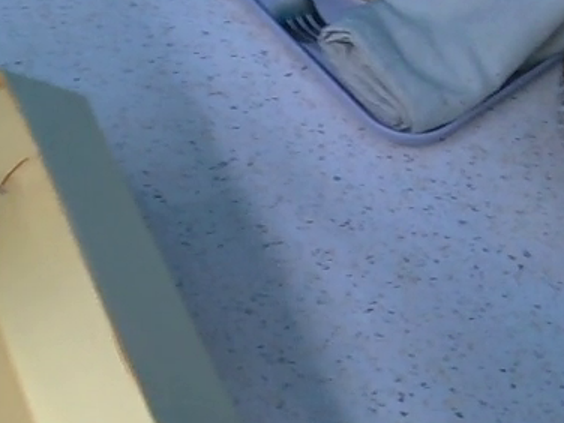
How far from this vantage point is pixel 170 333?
19.2 centimetres

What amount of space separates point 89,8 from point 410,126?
0.699 feet

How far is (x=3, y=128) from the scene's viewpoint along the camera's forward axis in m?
0.222

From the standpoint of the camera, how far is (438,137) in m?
0.327

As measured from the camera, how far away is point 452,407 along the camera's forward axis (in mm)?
267

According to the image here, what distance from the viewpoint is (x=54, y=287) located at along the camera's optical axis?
0.802 ft

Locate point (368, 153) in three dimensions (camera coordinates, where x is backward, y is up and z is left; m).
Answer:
(-0.333, 0.033, -0.049)

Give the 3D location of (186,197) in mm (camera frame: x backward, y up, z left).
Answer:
(-317, 7, 50)

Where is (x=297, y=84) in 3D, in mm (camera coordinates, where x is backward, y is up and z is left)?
(-355, 75, -10)

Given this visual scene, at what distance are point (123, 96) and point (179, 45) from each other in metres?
0.049

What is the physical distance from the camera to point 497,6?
33.1cm

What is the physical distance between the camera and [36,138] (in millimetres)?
197

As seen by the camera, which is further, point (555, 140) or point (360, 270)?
point (555, 140)

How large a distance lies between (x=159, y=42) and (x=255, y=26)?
60 millimetres

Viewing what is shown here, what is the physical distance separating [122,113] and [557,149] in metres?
0.253

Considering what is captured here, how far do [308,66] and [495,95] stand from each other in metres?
0.112

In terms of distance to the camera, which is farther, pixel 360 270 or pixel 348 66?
pixel 348 66

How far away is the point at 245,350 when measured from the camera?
27.8 centimetres

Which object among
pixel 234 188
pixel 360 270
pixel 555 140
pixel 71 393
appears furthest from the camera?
pixel 555 140

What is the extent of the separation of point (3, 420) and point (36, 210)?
0.292 feet

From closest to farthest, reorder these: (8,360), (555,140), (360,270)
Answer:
(8,360) → (360,270) → (555,140)

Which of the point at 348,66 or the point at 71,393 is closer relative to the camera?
the point at 71,393

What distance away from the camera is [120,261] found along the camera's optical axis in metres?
0.195
